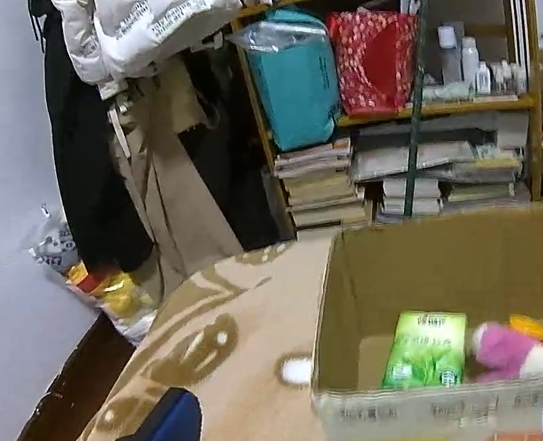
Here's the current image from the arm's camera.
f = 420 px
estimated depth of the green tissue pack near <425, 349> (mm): 257
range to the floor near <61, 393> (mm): 1023
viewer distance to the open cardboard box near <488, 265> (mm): 270
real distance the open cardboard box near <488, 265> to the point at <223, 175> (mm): 915
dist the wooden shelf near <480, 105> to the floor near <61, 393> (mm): 1342
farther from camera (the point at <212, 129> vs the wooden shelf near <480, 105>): point at <212, 129>
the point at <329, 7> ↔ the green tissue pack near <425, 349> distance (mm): 874
